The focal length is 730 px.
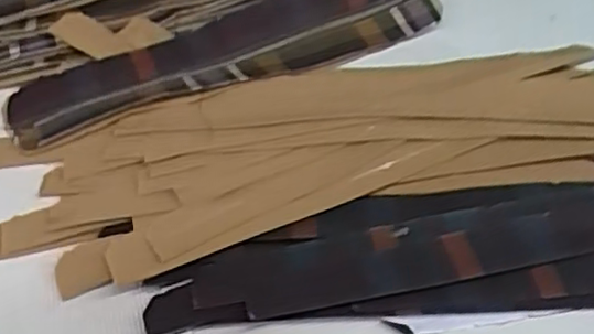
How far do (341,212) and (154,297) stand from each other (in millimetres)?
90

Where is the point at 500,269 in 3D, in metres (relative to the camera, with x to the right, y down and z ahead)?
(0.084, 0.042, 0.305)

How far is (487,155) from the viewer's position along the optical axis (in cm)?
34.9

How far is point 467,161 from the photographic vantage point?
347 mm

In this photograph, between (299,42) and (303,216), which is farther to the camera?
(299,42)

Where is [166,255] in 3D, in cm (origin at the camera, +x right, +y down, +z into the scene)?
(-5.4, 3.7, 30.6)

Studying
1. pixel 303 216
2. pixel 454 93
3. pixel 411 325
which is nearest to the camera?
pixel 411 325

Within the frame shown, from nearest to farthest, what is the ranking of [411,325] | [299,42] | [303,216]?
[411,325]
[303,216]
[299,42]

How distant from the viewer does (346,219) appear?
1.070ft

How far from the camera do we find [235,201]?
329 mm

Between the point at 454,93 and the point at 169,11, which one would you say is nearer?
the point at 454,93

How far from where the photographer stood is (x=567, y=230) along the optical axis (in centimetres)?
31.6

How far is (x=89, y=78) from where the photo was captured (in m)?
0.408

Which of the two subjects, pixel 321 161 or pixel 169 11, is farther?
pixel 169 11

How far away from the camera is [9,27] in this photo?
0.435 meters

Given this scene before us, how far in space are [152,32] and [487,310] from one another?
256 mm

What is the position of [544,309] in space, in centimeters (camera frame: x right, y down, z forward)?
(10.1, 5.8, 29.9)

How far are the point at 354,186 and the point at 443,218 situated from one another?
4.4cm

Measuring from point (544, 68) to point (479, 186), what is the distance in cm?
12.0

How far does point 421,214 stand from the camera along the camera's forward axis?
12.77 inches

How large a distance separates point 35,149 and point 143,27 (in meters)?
0.112

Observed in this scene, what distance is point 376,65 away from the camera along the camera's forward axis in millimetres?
434

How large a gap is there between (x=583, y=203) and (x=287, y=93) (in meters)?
0.157
